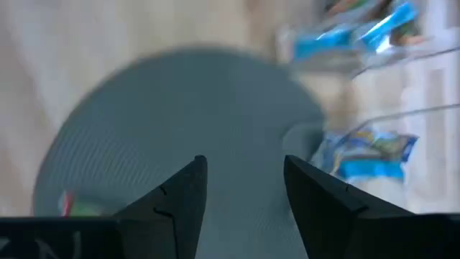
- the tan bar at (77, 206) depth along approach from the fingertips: 109 mm.
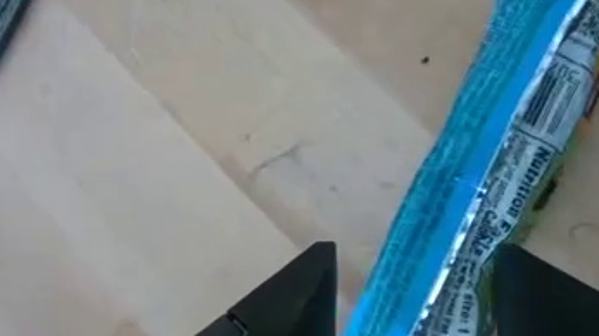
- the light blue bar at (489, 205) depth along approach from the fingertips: 18 mm.
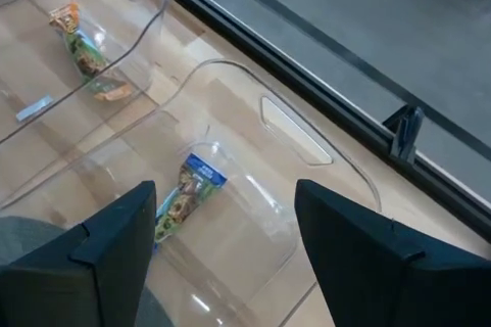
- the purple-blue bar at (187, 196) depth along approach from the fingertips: 165 mm.
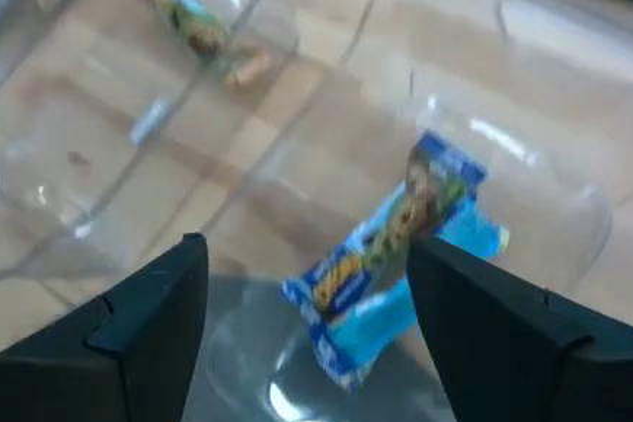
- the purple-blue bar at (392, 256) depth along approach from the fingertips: 135 mm.
